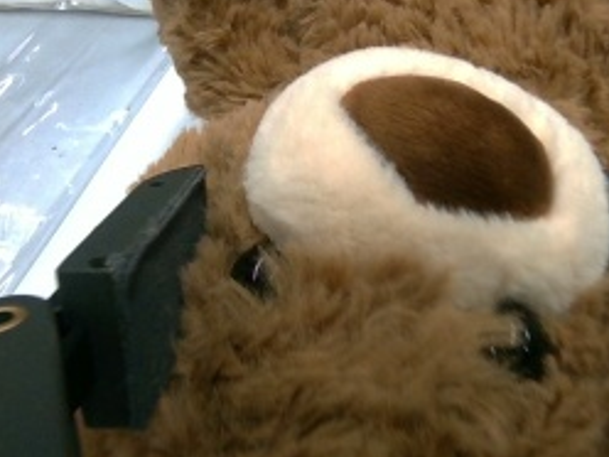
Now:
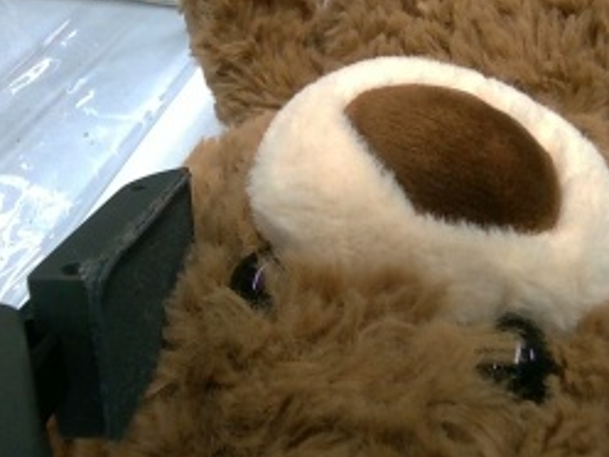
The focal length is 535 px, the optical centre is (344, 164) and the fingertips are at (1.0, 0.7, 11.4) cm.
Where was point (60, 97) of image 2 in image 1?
[27, 112]
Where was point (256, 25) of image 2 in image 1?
[232, 13]
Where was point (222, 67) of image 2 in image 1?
[196, 55]
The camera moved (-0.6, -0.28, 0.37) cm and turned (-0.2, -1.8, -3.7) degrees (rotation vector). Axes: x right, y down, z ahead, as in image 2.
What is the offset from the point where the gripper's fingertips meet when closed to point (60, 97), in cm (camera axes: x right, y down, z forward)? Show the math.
Match in image 1: (27, 112)
Lens distortion: small
Corrected for the turn = (27, 112) rotated by (0.2, 1.8, 3.7) degrees = (53, 92)
Parallax in x = 53 - 60 = -7 px, too small to triangulate
Depth ~ 28.5 cm
Right of the camera = (x - centre x) * depth / focal length = (60 - 344) * 28.5 / 535 = -15.1 cm
Down from the camera = (y - centre y) * depth / focal length = (97 - 164) * 28.5 / 535 = -3.6 cm
From the fingertips = (right, down, depth) - fingertips = (-15.1, -3.6, 28.5) - (1.0, 0.7, 11.4) = (-16.1, -4.3, 17.1) cm
If I closed now, would that point be between the fingertips? no
